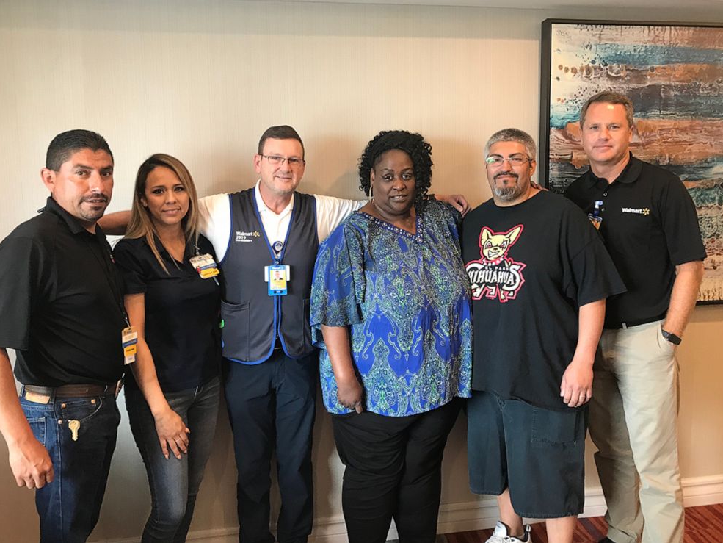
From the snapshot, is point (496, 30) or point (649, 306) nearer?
point (649, 306)

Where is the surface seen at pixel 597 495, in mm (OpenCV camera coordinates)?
(1194, 1131, 2792)

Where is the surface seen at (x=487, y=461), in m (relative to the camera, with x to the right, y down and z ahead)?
(0.49, 0.74, 2.16)

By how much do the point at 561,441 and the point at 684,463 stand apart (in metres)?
1.37

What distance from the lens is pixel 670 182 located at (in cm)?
208

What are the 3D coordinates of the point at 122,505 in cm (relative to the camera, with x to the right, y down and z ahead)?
(-105, 103, 243)

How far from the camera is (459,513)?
2.70 meters

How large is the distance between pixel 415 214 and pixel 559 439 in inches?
38.4

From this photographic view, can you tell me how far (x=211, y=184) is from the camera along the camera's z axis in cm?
239

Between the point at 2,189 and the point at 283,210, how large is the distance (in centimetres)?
114

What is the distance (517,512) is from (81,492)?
150 centimetres

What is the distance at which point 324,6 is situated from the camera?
93.0 inches

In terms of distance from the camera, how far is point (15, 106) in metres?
2.19

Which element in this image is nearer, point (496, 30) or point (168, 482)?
point (168, 482)

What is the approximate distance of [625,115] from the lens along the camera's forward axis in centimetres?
209

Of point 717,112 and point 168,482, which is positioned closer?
point 168,482

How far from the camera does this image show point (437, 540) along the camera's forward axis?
2.64 meters

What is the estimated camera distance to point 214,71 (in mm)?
2319

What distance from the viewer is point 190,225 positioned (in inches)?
79.8

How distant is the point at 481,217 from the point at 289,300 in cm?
81

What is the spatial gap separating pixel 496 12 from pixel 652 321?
149 centimetres
